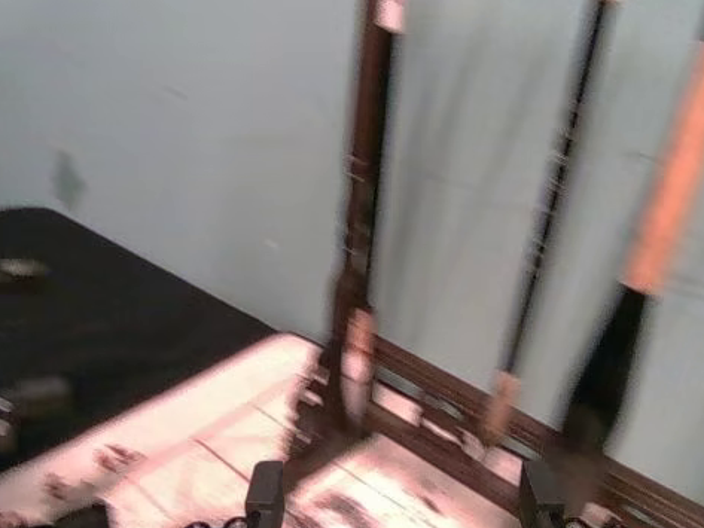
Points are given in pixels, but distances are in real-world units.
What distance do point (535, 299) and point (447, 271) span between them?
0.071m

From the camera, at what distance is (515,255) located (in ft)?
1.262

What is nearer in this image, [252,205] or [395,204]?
[395,204]

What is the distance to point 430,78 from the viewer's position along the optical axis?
395 millimetres

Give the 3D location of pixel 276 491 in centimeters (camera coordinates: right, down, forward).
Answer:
(-2.0, 6.0, 15.1)

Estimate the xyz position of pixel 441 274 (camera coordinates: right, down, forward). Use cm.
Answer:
(6.6, 0.8, 43.2)

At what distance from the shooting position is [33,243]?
2.407 feet

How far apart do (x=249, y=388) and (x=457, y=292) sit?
0.187 meters

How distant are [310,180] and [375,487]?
25.6cm

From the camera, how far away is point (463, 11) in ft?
1.198

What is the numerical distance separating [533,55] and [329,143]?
7.27 inches

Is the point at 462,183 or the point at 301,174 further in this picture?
the point at 301,174

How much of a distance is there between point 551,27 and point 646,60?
57mm

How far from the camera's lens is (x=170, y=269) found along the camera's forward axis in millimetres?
718

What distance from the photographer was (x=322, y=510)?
1.197 ft

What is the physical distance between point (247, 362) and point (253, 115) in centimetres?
21.9

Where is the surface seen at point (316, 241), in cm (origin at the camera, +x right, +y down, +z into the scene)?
(-3.1, -1.9, 51.9)

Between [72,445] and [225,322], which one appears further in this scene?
[225,322]

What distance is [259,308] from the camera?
1.990ft

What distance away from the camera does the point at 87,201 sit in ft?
2.729

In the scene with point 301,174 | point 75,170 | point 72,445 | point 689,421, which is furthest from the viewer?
point 75,170

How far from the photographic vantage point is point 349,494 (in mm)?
376

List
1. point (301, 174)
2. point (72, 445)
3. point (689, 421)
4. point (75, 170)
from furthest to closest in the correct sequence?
point (75, 170) > point (301, 174) > point (72, 445) > point (689, 421)
